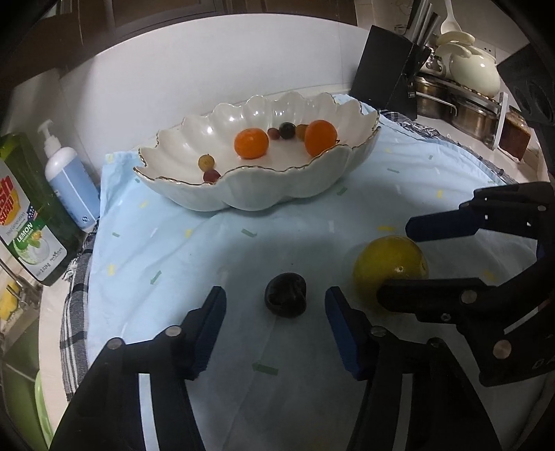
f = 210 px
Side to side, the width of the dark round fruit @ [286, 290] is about 2.5 cm.
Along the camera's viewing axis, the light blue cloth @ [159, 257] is 17.3 cm out.
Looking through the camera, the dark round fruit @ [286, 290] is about 12.2 cm away.
